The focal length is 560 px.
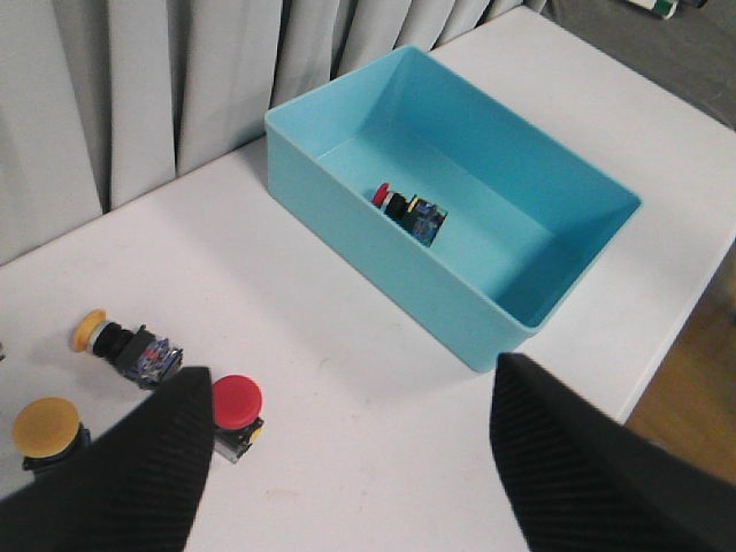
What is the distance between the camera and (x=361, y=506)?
0.43 metres

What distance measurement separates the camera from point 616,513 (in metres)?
0.07

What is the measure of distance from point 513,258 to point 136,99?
0.40 metres

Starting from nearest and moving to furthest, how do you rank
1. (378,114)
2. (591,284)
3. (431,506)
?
(431,506)
(591,284)
(378,114)

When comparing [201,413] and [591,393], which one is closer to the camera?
[201,413]

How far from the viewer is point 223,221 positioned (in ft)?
1.86

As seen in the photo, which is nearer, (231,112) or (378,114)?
(231,112)

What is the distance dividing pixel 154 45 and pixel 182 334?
23.4 cm

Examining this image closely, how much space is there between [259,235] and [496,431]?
47.9cm

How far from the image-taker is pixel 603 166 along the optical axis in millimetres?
759

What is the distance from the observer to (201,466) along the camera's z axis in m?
0.10

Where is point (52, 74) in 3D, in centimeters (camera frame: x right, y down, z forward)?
(-21.4, -12.0, 38.6)

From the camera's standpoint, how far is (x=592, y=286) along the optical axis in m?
0.62

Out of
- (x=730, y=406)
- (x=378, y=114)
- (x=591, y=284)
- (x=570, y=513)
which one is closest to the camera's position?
(x=570, y=513)

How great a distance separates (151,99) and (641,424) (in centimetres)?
132.7

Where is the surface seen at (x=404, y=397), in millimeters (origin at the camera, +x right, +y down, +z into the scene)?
(32, 128, 495)

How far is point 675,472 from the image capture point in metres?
0.07

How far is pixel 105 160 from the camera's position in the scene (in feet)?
1.66

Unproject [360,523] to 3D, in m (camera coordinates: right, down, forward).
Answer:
(-0.006, 0.205, 0.427)

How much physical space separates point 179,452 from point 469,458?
42.4 cm

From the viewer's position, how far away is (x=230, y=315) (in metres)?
0.51

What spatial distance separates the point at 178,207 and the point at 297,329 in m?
0.18

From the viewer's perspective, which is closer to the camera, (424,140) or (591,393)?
(591,393)
